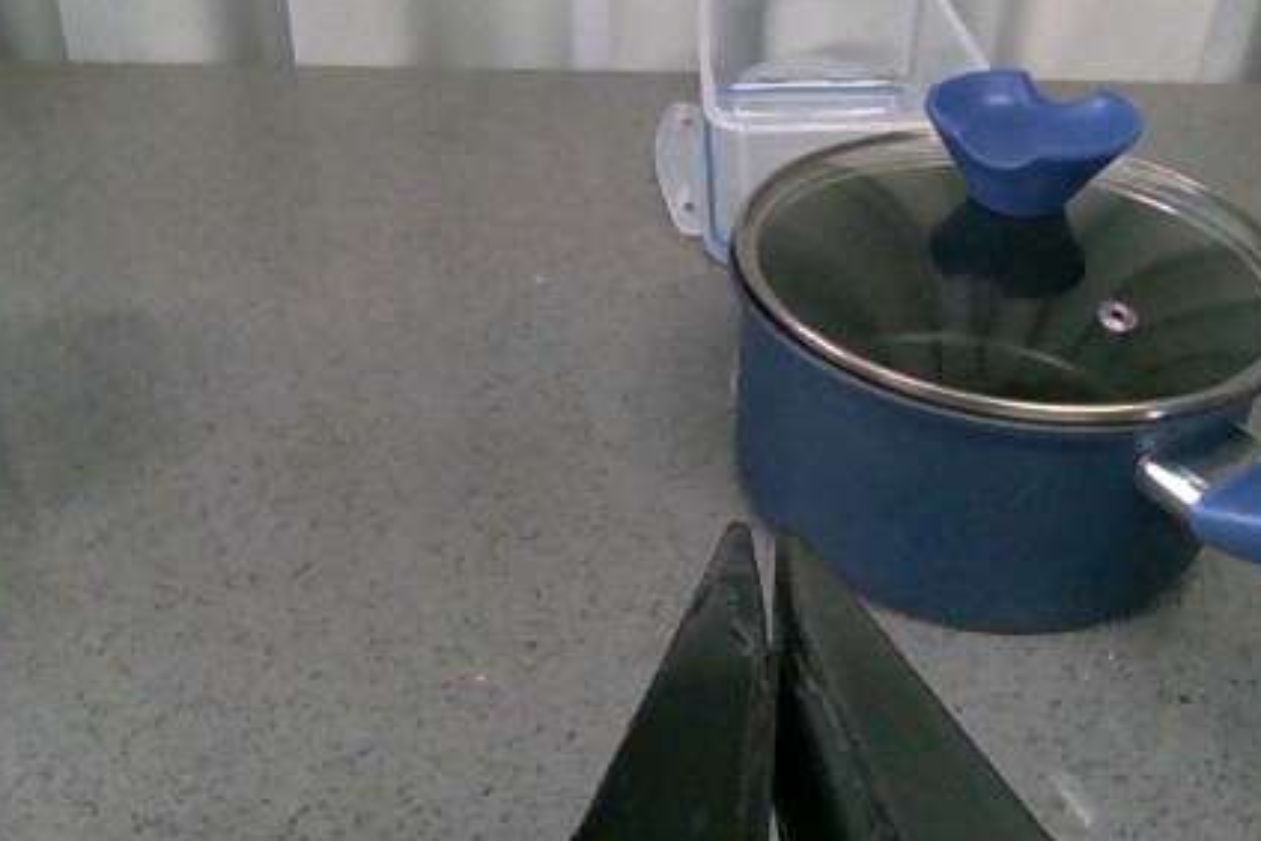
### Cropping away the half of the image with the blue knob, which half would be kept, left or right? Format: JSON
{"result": "left"}

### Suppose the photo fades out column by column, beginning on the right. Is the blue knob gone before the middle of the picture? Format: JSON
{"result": "yes"}

